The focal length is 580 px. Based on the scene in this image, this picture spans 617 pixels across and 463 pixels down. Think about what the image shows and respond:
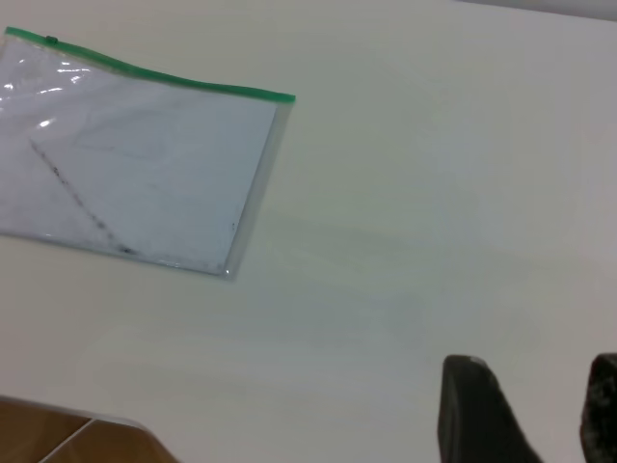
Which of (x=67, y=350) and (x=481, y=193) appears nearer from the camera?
(x=67, y=350)

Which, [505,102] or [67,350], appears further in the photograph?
[505,102]

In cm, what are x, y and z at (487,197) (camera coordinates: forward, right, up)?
(56.0, 17.5, 3.7)

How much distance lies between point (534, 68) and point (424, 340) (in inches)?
13.62

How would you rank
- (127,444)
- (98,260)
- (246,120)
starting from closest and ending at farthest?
1. (127,444)
2. (98,260)
3. (246,120)

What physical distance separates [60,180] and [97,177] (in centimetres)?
3.5

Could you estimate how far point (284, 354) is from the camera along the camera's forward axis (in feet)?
1.584

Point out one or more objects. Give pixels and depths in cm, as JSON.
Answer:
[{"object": "bag", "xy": [134, 164], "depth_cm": 57.9}]

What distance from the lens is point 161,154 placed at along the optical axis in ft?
1.920

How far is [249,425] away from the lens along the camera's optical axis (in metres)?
0.454

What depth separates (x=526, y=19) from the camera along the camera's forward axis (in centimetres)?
68.6

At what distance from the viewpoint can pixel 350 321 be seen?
49.7 centimetres

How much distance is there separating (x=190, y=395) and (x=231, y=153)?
24.1 centimetres

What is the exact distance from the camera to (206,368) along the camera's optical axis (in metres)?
0.477

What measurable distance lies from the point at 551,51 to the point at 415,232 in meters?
0.291

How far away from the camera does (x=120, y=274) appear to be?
0.520 m

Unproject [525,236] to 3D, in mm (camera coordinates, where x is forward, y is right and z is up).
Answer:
(538, 203, 0)

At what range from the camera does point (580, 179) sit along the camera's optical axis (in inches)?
22.42
